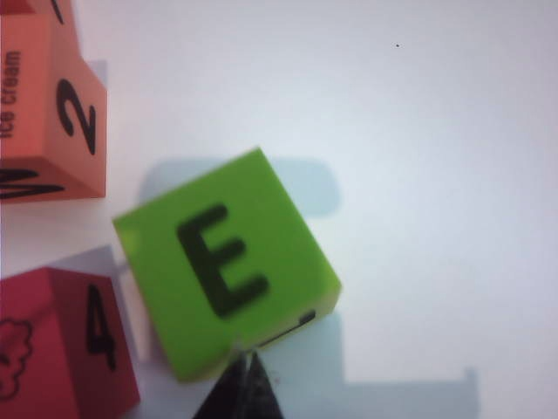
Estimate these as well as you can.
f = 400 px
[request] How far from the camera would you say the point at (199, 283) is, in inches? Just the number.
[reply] 4.4
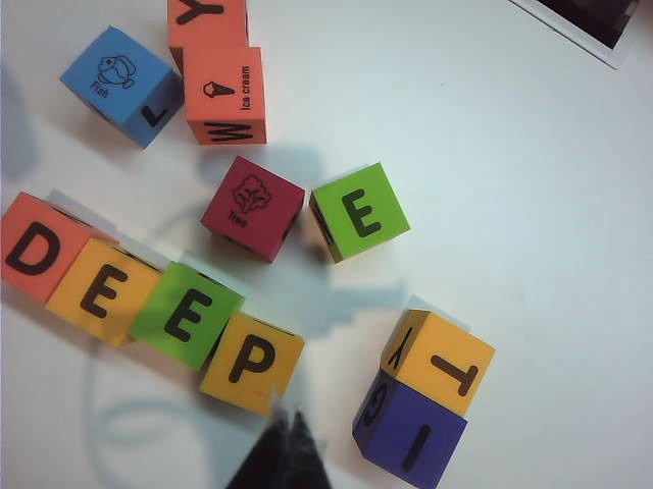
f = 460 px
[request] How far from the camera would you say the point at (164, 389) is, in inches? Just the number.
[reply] 13.0
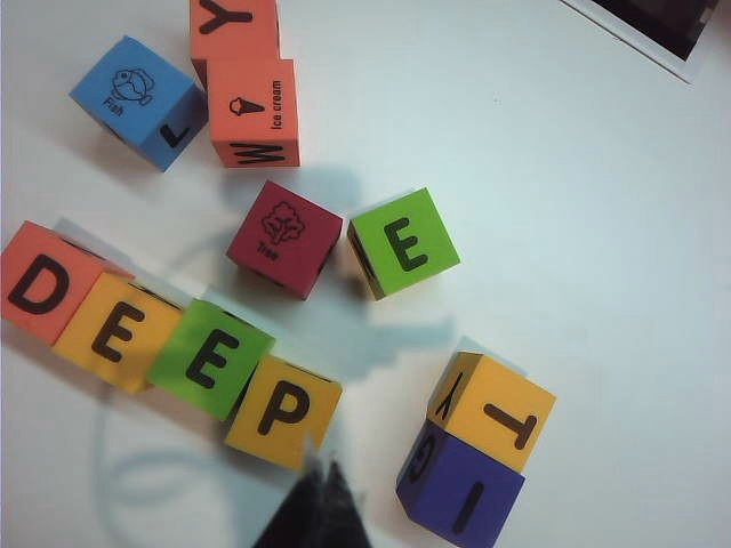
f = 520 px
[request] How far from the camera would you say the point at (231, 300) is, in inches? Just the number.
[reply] 13.5
